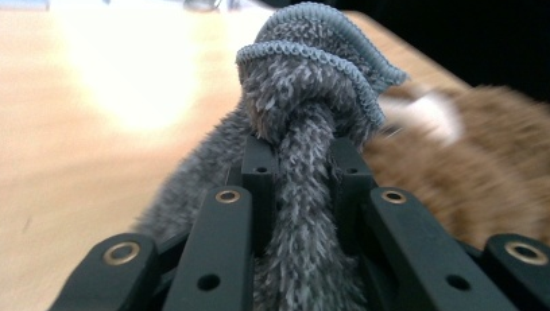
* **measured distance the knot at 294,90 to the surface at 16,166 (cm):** 20.8
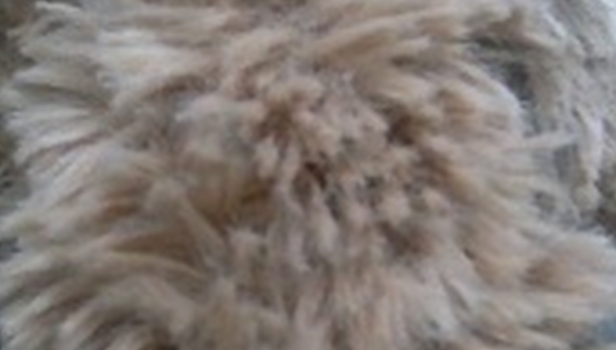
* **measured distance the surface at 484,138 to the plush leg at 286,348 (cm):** 2.7
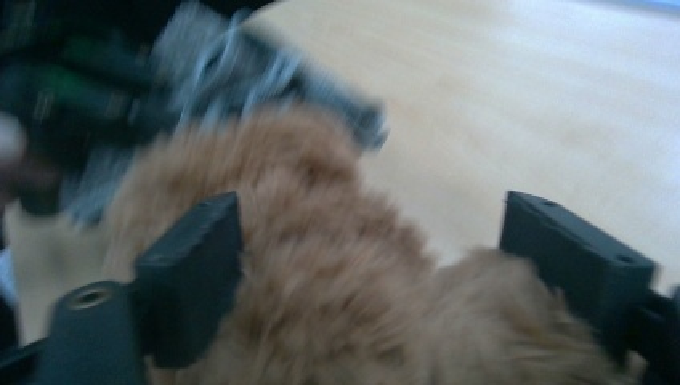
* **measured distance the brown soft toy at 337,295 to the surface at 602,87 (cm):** 32.8
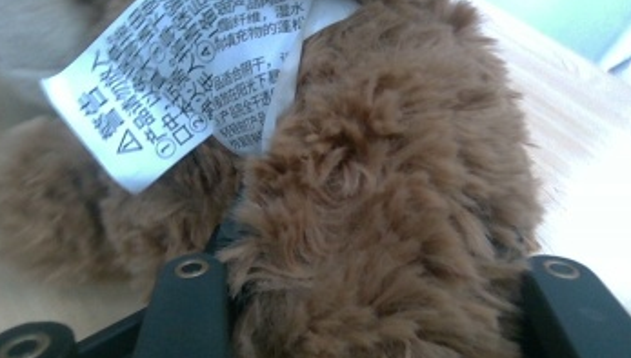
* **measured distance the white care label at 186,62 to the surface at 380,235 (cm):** 6.2
